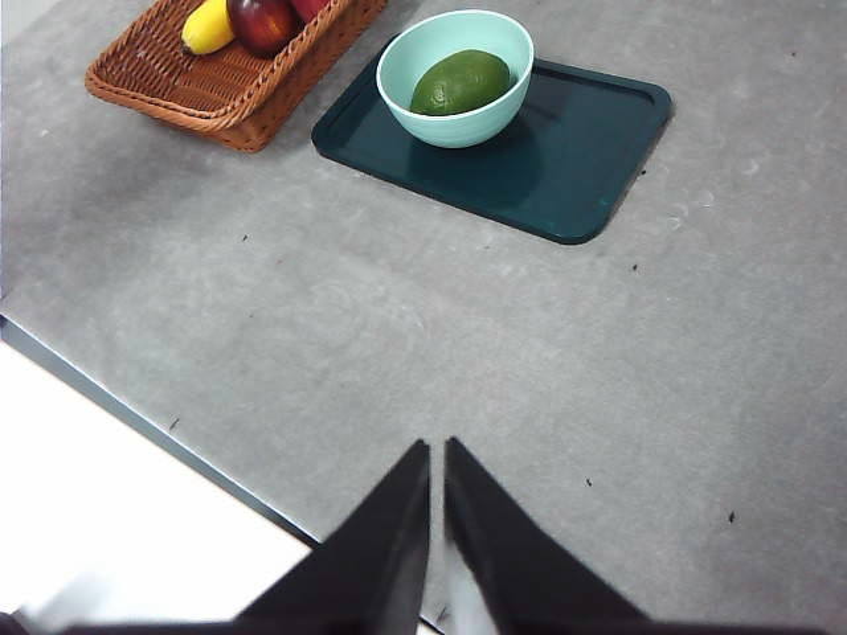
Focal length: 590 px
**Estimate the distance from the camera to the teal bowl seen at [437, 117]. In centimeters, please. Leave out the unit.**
42.3

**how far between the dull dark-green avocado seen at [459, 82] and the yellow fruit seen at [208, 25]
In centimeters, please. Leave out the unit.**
27.4

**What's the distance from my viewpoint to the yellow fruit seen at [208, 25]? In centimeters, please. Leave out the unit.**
55.9

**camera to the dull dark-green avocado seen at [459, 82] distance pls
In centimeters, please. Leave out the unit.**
44.5

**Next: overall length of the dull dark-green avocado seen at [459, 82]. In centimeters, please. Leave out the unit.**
7.6

